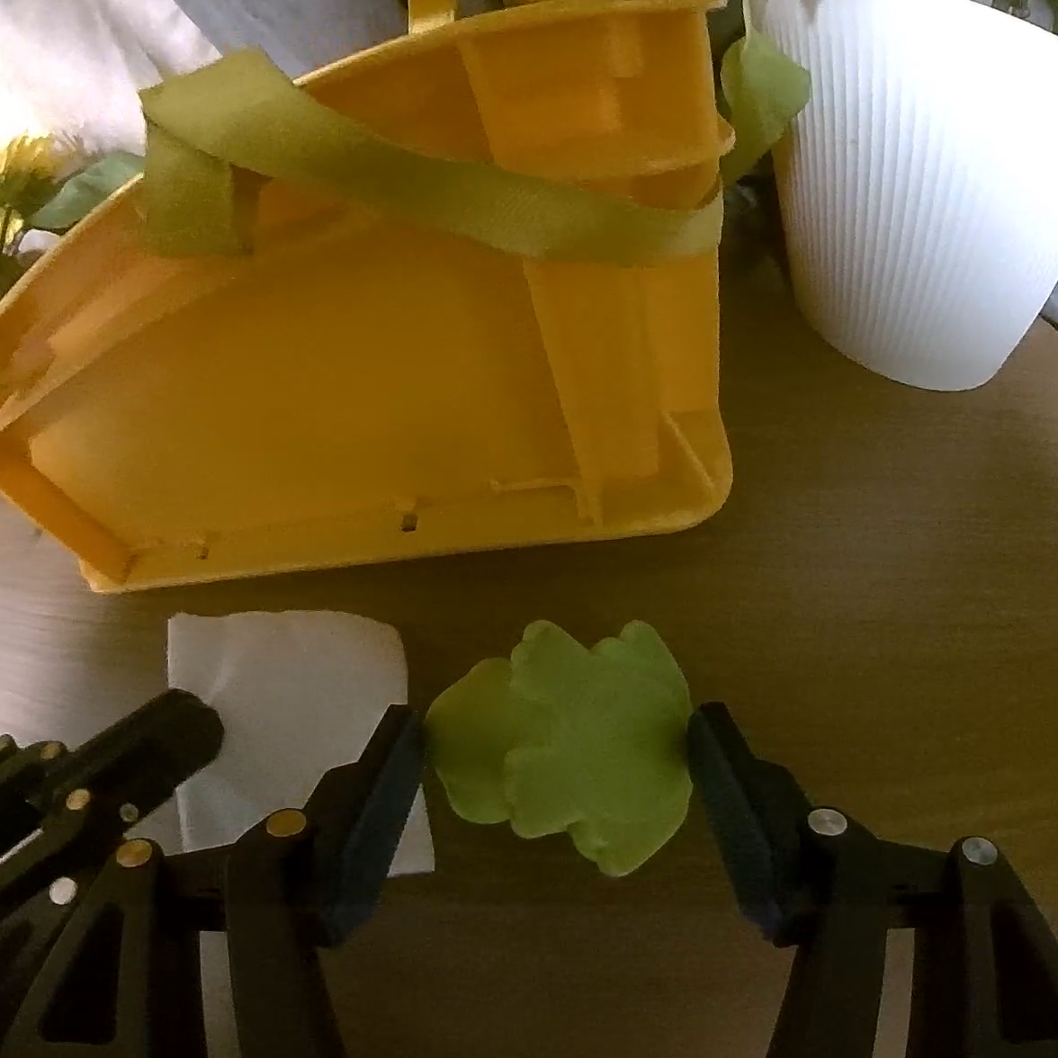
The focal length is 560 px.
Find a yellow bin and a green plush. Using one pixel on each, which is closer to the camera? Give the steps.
Yellow bin: at (368, 388), depth ≈ 12.7 cm
Green plush: at (558, 737), depth ≈ 10.4 cm
Comparison: 10.4 < 12.7
Closer to the camera: green plush
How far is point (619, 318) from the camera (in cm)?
10.8
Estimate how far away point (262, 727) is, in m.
0.14
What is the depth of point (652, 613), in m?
0.16
